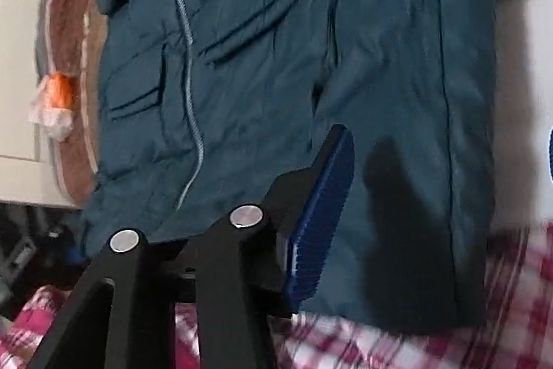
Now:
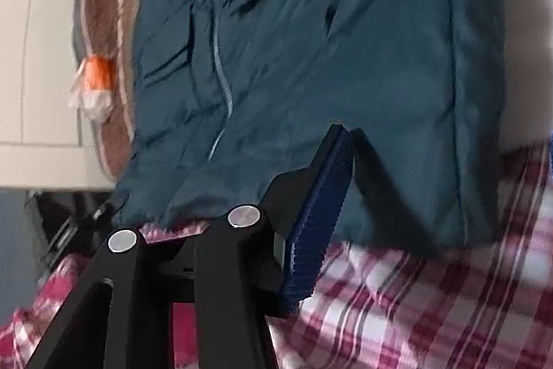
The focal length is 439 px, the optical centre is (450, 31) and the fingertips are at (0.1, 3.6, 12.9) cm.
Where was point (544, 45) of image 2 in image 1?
[523, 143]
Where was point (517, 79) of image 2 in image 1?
[497, 173]
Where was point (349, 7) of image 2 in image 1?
[337, 90]
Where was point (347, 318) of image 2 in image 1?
out of view
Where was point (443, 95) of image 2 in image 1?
[441, 203]
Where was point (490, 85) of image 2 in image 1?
[483, 198]
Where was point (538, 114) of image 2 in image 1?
[517, 206]
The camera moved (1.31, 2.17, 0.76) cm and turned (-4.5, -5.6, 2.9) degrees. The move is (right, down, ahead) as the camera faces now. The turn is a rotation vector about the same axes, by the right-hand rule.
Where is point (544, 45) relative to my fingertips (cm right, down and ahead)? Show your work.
In image 1: (523, 143)
Lens distortion: small
With the camera's turn undone = (523, 143) rotated by (4.5, 5.6, -2.9) degrees = (571, 104)
Shift in y = 104 - 45 = 59 px
Pixels from centre = 104 - 31 = 73 px
Depth = (focal length · move down - pixels from centre · move ahead) / shift = (439 · 2.17 - 73 · 0.76) / 59 = (952.63 - 55.48) / 59 = 897.15 / 59 = 15.2 cm
Right of the camera = (x - centre x) · depth / focal length = (544 - 450) · 15.2 / 439 = 3.3 cm
Down from the camera = (y - centre y) · depth / focal length = (45 - 31) · 15.2 / 439 = 0.5 cm
From the fingertips = (right, down, depth) - fingertips = (3.3, 0.5, 15.2) - (0.1, 3.6, 12.9) = (3.2, -3.1, 2.3) cm
Between the fingers? no
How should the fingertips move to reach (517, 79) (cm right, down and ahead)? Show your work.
In image 1: (497, 173)
Lens distortion: too large to triangulate
Depth ≈ 15.9 cm
Right of the camera = (x - centre x) · depth / focal length = (517 - 450) · 15.9 / 439 = 2.4 cm
Down from the camera = (y - centre y) · depth / focal length = (79 - 31) · 15.9 / 439 = 1.7 cm
From the fingertips = (right, down, depth) - fingertips = (2.4, 1.7, 15.9) - (0.1, 3.6, 12.9) = (2.3, -1.9, 3.0) cm
Between the fingers? no
